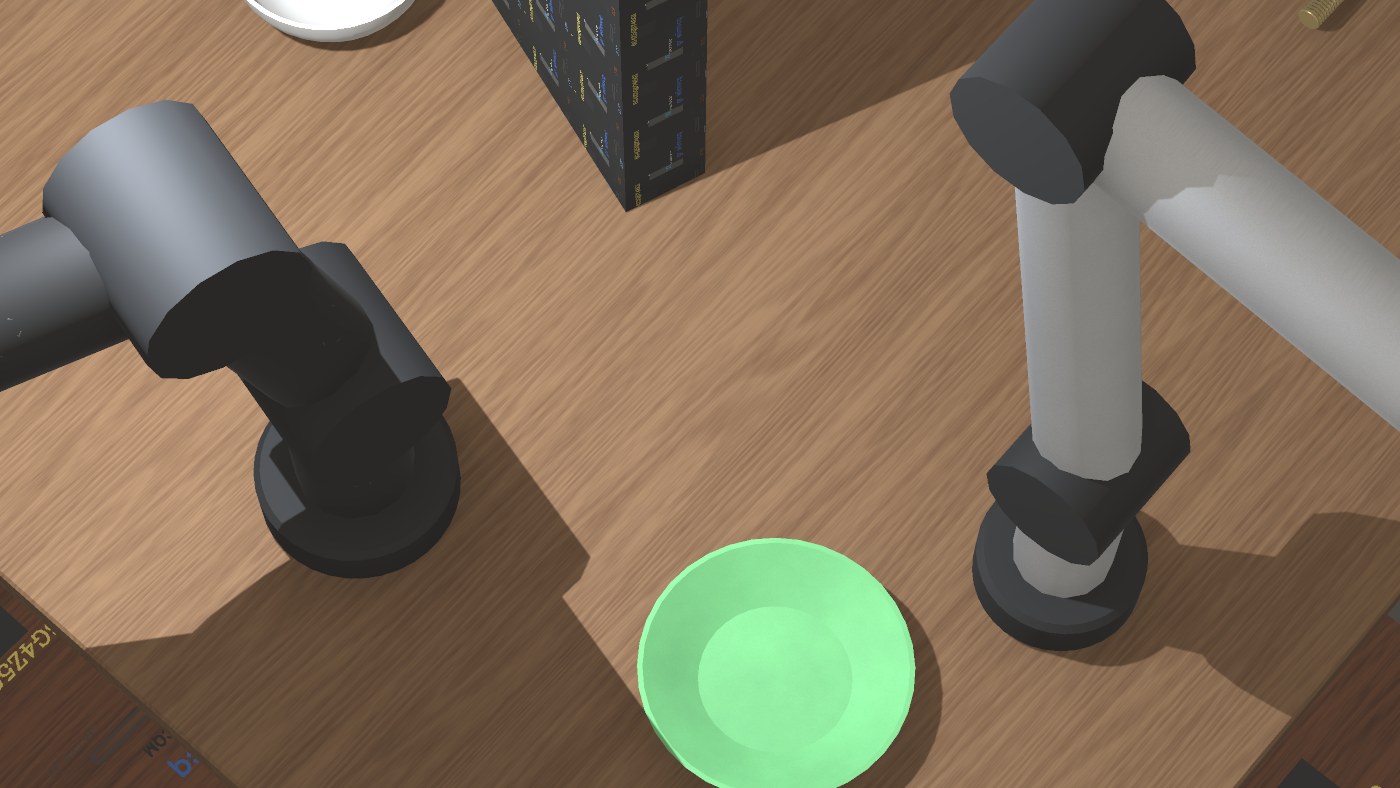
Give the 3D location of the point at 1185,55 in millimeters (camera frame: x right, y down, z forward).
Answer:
(210, -146, 1353)

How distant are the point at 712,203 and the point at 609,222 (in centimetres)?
6.3

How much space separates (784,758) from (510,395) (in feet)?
0.90

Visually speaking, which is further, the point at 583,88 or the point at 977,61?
the point at 583,88

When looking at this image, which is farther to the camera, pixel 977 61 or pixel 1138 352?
pixel 1138 352

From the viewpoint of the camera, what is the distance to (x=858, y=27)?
1942mm

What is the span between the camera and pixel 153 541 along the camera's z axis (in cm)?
179.4

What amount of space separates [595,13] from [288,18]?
0.28m

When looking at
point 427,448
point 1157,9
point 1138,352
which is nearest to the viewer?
point 1157,9

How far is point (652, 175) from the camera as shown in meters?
1.86

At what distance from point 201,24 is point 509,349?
298 millimetres

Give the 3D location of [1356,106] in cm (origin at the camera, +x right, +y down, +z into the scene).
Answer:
(40.3, -17.6, 192.1)

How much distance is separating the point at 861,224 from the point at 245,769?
1.607 ft

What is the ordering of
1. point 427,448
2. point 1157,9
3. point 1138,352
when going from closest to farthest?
1. point 1157,9
2. point 1138,352
3. point 427,448

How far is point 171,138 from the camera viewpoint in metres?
1.44

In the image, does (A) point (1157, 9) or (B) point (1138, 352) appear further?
(B) point (1138, 352)

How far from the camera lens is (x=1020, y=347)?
1.85 m

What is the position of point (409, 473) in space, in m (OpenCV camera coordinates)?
(-0.164, 0.045, 1.764)

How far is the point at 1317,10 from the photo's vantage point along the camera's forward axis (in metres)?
1.93

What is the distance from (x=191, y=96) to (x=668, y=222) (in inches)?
12.02

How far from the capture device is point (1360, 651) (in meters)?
2.53

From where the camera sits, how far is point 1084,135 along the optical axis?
4.350 feet

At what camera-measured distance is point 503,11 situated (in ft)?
6.34
